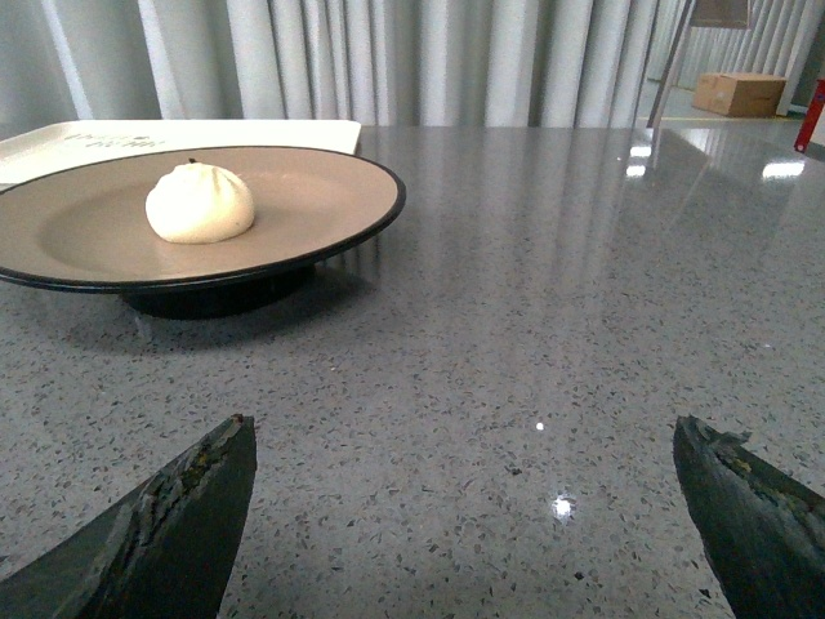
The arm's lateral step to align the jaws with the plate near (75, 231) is 20 cm left.
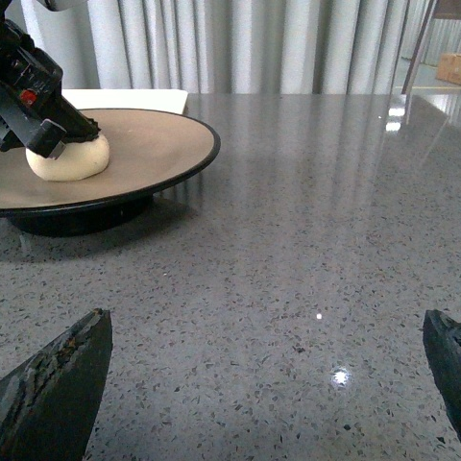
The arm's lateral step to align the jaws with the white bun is 12 cm left.
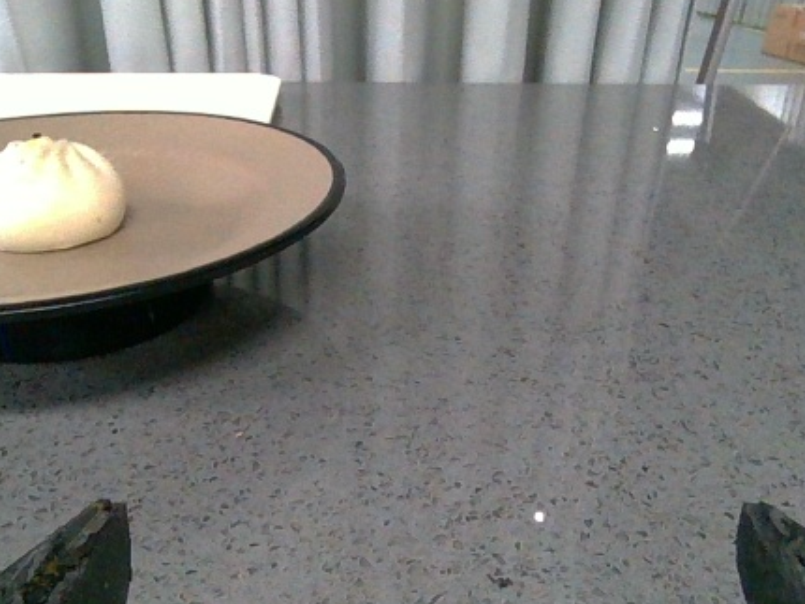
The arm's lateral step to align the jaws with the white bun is 12 cm left.
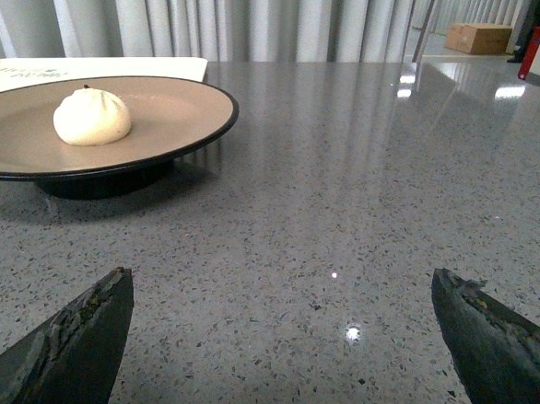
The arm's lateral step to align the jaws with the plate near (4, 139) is 20 cm left.
